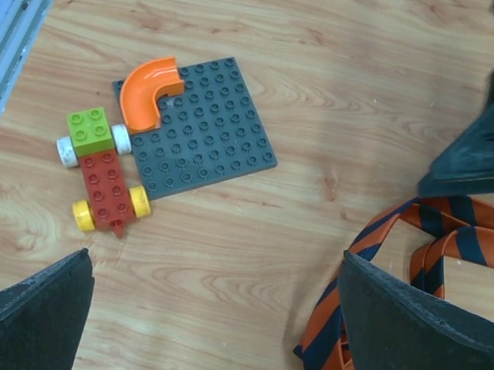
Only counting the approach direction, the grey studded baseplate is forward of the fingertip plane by 21.9 cm.
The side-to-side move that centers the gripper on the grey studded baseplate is 1.1 cm left.
